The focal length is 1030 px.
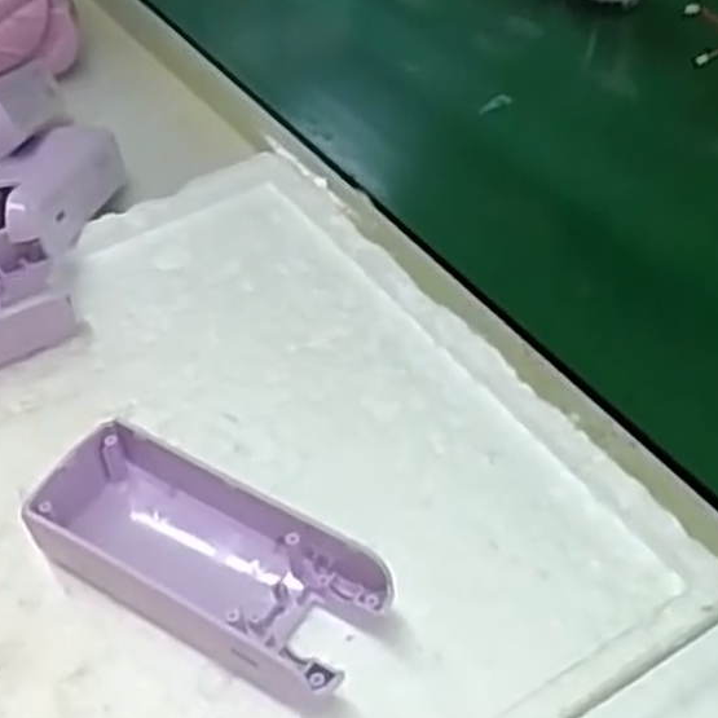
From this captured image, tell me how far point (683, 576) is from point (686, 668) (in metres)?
0.034

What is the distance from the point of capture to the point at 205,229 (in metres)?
0.438

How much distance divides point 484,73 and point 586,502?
29.6cm

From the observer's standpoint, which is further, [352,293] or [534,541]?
[352,293]

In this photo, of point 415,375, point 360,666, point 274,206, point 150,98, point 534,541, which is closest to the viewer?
point 360,666

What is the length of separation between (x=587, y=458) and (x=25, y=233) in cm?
22.1

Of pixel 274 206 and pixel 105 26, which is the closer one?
pixel 274 206

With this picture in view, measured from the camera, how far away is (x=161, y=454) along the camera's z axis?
0.326 metres

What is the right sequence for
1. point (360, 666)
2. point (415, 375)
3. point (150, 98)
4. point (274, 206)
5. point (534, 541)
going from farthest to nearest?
point (150, 98) → point (274, 206) → point (415, 375) → point (534, 541) → point (360, 666)

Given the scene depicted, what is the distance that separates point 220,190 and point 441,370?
13.9cm

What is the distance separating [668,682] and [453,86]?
0.370 meters

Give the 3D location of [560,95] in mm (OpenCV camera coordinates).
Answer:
(109, -143, 568)

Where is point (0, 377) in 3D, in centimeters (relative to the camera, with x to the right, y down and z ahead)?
(-13.4, 0.7, 38.2)

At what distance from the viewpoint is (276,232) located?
433 mm

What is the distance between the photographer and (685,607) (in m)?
0.301

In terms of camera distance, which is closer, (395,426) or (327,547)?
(327,547)

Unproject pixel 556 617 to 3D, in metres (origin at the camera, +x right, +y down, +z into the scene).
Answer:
(0.060, 0.078, 0.312)

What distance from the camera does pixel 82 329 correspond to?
15.70 inches

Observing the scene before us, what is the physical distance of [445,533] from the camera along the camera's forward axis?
33.3 cm

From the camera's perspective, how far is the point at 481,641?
306 mm

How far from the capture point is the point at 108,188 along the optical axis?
45.8 centimetres

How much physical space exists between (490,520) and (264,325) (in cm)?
12.2

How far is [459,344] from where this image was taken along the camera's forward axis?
38.1 centimetres
